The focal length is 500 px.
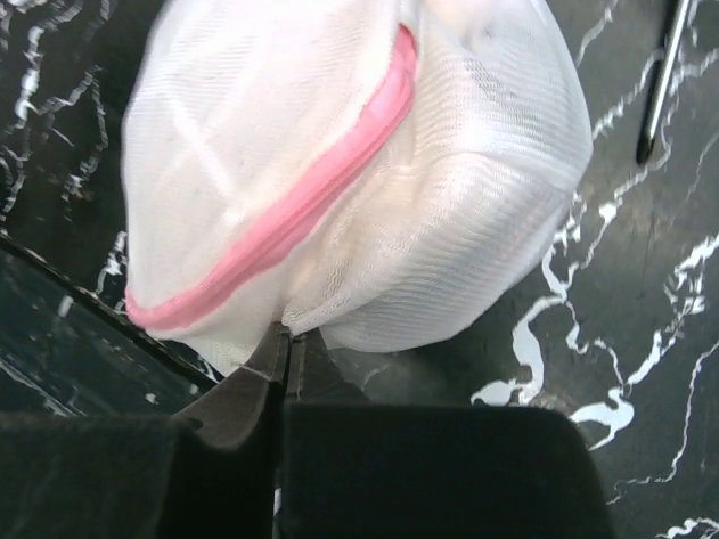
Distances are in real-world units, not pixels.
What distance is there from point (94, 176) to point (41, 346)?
11.4 centimetres

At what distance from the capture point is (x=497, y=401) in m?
0.242

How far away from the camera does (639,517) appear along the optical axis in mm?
236

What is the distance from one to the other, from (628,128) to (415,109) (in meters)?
0.138

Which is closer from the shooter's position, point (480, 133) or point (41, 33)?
point (480, 133)

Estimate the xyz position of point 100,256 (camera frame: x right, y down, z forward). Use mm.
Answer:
(-150, -7, 274)

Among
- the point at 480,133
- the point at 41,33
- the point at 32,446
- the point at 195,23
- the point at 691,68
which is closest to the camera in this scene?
the point at 32,446

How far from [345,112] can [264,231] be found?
0.035 meters

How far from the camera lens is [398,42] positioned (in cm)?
12.4

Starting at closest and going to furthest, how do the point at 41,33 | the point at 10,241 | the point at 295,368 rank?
the point at 295,368
the point at 41,33
the point at 10,241

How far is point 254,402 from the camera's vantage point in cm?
8.2

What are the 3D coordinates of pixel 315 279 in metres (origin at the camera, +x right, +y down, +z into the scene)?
(-0.012, 0.003, 0.134)

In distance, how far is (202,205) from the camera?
132mm

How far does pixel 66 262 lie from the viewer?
279mm

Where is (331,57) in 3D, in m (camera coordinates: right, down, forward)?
(-0.008, -0.054, 0.126)

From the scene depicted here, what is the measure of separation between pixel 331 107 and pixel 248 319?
0.207ft

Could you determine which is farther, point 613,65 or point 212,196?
point 613,65

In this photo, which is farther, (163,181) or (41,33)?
(41,33)

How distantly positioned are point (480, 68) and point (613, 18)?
12.8 cm

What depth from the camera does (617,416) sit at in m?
0.233

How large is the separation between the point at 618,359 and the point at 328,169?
17.8 centimetres

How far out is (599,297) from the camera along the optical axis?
0.229 metres

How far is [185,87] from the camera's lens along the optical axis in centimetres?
14.1
